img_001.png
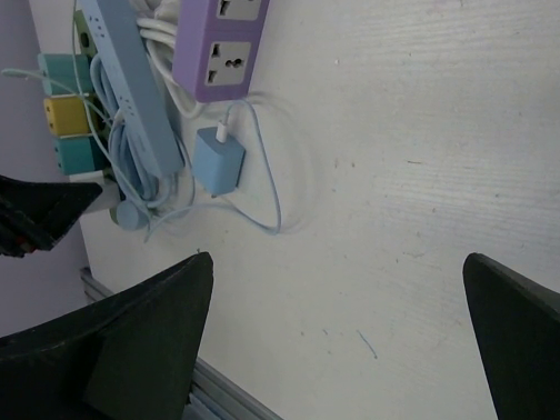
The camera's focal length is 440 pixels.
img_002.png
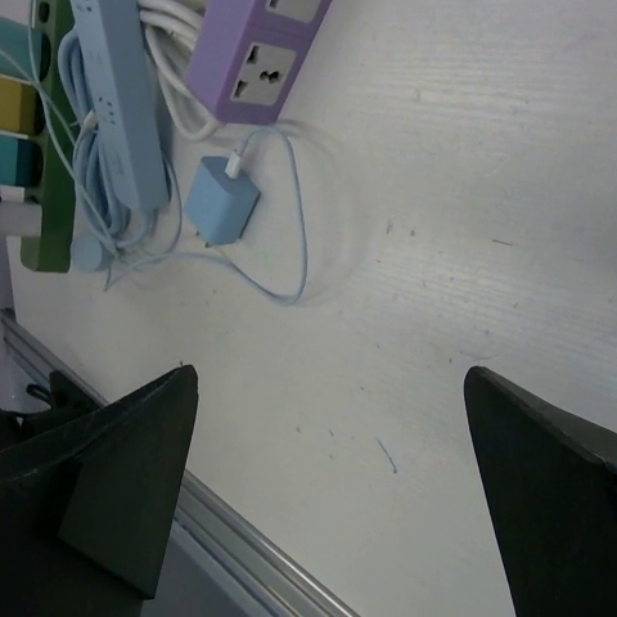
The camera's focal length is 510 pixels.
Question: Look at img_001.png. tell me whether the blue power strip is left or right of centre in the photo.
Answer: Left.

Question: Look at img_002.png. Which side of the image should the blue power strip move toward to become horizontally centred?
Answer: Right.

